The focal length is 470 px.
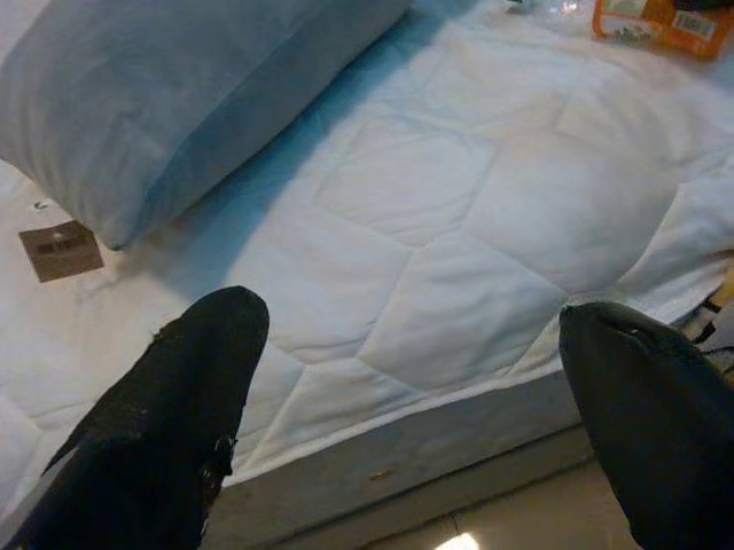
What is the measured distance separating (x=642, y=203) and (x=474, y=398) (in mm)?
181

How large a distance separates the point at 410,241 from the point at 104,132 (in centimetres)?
19.2

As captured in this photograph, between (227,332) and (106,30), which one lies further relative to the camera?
(106,30)

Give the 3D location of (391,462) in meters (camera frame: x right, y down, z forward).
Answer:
(0.019, 0.166, 0.413)

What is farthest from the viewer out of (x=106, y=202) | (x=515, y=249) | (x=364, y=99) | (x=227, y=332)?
(x=364, y=99)

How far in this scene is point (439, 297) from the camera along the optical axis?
0.307 m

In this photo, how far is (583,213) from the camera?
30.9 centimetres

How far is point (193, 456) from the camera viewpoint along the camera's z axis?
67 millimetres

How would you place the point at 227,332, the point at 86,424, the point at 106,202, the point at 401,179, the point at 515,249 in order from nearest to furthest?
the point at 86,424, the point at 227,332, the point at 106,202, the point at 515,249, the point at 401,179

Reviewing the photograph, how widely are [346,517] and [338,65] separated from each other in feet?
1.539

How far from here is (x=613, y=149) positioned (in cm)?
32.0

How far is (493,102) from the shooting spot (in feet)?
1.176

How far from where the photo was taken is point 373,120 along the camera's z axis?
1.241 ft

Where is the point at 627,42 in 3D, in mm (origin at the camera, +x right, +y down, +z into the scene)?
(196, -177, 353)

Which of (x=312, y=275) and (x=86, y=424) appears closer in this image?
(x=86, y=424)

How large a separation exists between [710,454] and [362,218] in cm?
28.4

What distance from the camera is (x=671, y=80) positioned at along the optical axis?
0.334 metres

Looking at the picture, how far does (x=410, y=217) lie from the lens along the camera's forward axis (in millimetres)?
325

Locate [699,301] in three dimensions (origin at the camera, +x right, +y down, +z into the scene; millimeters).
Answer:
(236, 19, 332)

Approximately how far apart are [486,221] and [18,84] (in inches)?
11.81

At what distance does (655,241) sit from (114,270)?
1.277 feet

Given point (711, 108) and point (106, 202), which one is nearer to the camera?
point (106, 202)

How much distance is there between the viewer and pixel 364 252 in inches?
12.63
